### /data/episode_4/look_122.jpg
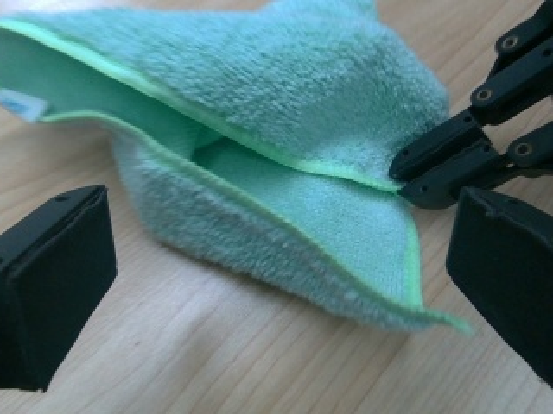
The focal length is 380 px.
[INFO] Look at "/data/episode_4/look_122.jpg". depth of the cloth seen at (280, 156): 169 millimeters.
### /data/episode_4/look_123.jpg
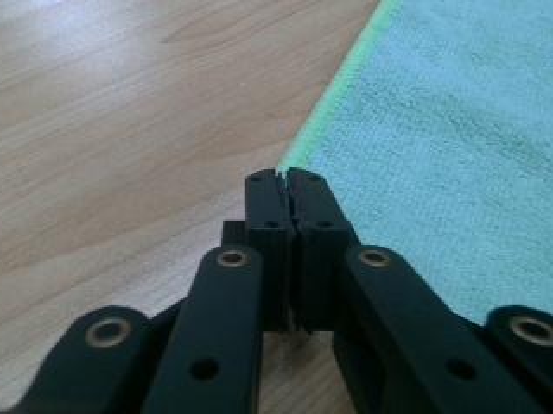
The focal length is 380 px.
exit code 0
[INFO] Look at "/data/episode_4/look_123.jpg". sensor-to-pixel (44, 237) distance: 104 millimeters.
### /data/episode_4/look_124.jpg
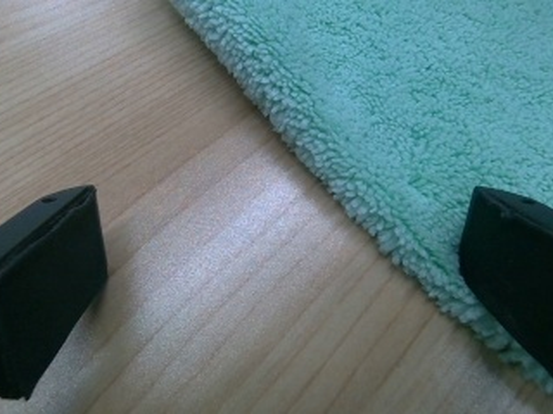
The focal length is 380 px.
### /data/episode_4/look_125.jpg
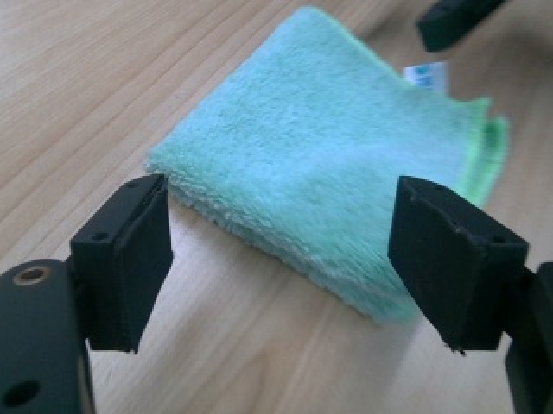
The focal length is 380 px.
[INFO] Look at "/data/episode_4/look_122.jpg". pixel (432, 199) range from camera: 167 millimeters.
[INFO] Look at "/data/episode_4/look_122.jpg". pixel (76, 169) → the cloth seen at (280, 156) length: 104 millimeters.
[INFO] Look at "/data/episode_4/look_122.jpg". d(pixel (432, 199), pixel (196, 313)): 113 millimeters.
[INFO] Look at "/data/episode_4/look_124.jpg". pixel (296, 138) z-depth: 101 millimeters.
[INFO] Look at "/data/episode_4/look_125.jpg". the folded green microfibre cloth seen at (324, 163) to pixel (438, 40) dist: 79 millimeters.
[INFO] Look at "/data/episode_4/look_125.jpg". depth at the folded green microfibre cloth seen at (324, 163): 167 millimeters.
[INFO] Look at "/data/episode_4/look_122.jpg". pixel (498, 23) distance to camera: 251 millimeters.
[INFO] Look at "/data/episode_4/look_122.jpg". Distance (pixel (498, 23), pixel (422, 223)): 164 millimeters.
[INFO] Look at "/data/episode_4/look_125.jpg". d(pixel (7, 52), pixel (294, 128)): 151 millimeters.
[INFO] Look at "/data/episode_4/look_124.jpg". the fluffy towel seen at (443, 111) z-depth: 107 millimeters.
